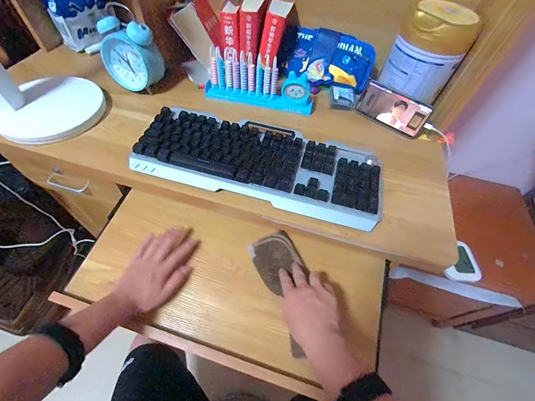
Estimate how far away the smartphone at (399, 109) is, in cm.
56.1
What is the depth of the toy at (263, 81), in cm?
57.2
